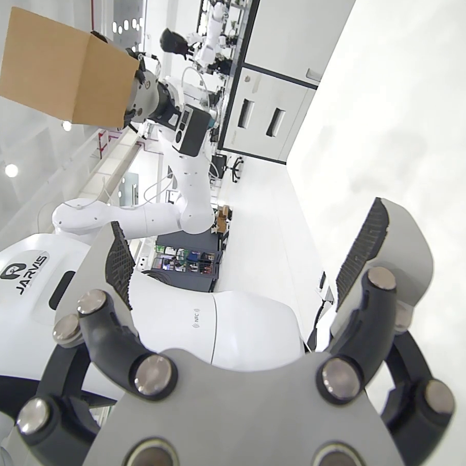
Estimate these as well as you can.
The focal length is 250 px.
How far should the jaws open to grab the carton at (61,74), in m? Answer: About 0.082 meters across.
